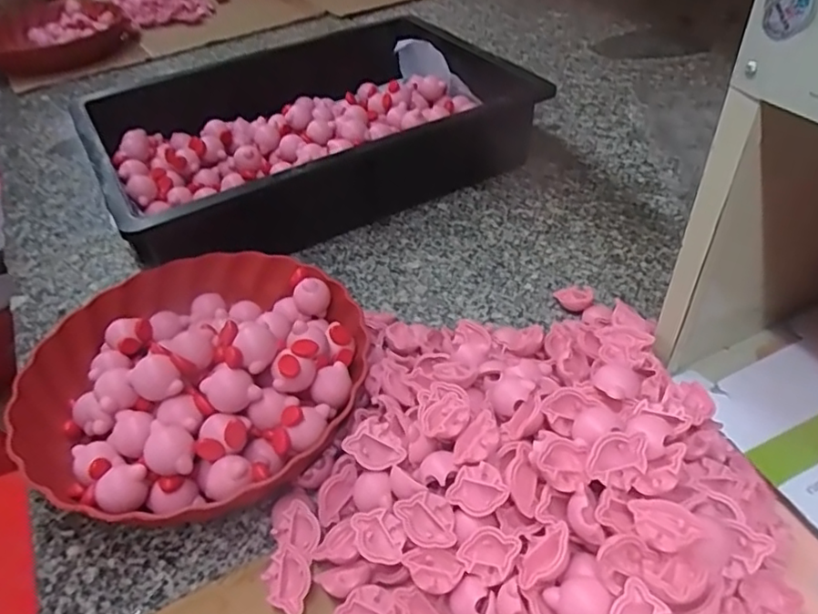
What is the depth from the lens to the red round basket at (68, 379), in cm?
45.1
